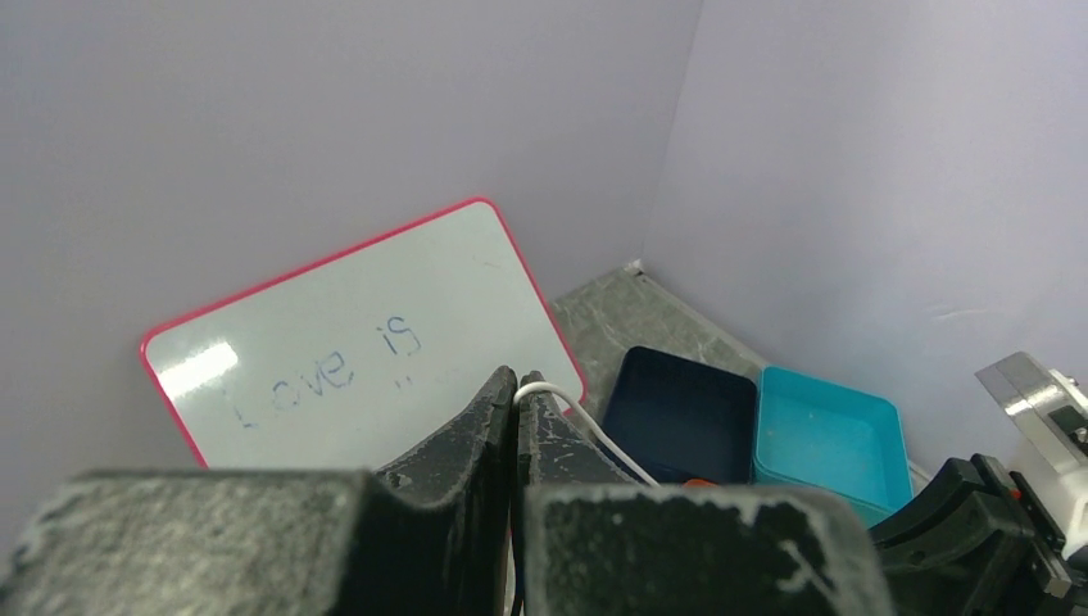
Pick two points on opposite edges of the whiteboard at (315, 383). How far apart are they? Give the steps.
Actual span ~ 41.7 cm
Opposite edges: (185, 436), (540, 292)
Span in pixels = sqrt((540 - 185)**2 + (436 - 292)**2) = 383 px
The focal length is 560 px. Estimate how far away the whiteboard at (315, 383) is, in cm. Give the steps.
Depth = focal length * actual span / span in pixels = 560 * 41.7 / 383 = 61.0 cm
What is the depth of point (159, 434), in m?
0.588
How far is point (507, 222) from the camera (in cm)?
76.2
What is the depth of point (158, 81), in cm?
42.5
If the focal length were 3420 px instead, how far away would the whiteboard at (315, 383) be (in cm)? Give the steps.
Depth = focal length * actual span / span in pixels = 3420 * 41.7 / 383 = 372.4 cm
